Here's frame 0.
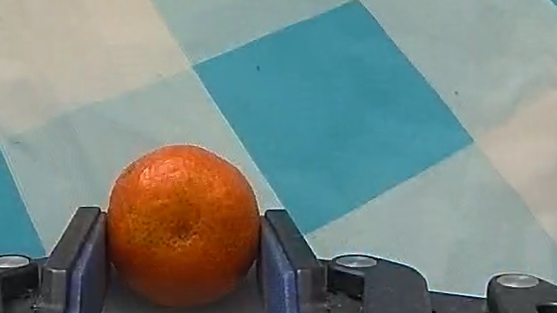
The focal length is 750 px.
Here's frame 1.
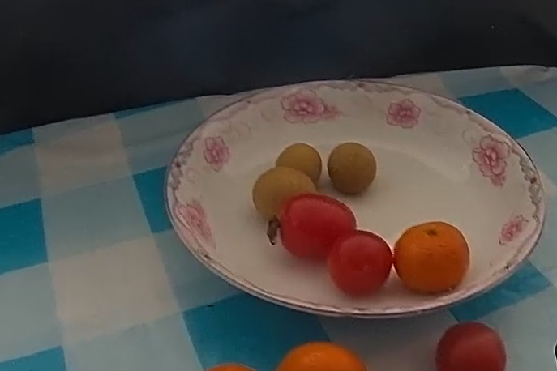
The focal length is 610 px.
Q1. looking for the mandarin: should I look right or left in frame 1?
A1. right

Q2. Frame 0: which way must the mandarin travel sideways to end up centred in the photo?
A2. right

